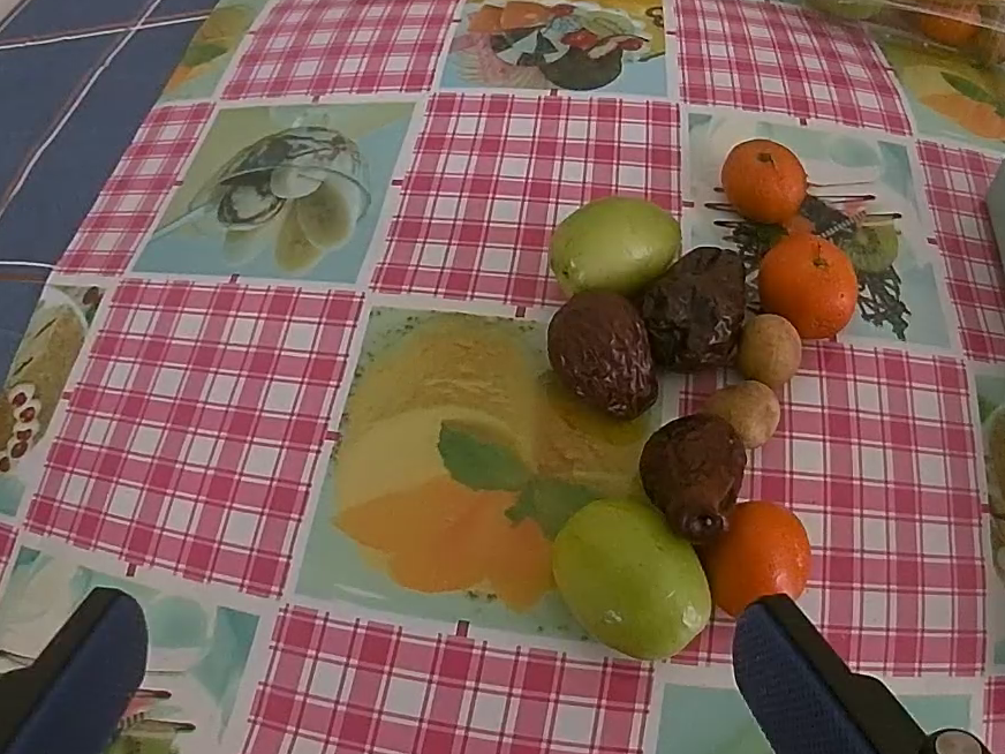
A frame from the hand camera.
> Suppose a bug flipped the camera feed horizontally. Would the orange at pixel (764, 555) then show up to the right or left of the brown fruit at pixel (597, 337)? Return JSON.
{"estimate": "left"}
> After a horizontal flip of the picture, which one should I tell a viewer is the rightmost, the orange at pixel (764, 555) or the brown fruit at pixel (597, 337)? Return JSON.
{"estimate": "the brown fruit"}
